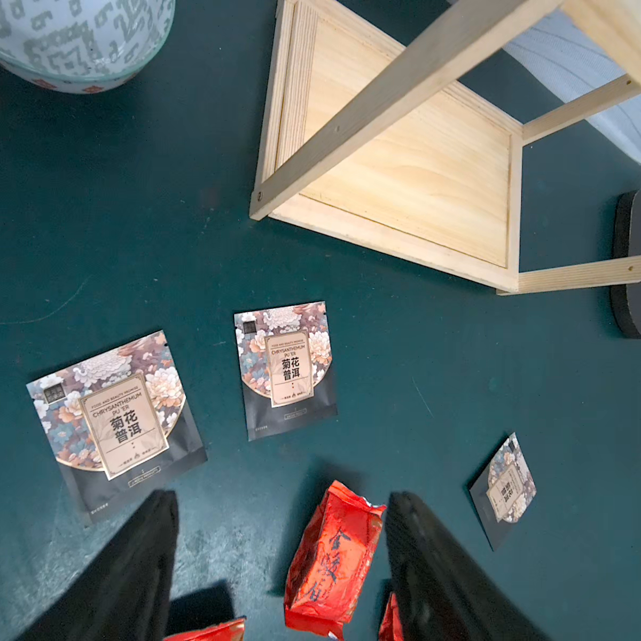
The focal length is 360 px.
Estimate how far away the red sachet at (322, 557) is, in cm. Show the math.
True span ≈ 5.3 cm
Endpoints: (298, 549), (367, 573)
Span in the image = sqrt((367 - 298)^2 + (573 - 549)^2) = 73 px
Depth = focal length * true span / span in the image = 360 * 5.3 / 73 = 26.1 cm
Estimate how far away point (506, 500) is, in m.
0.374
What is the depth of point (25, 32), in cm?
15.5
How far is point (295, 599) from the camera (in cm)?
24.9
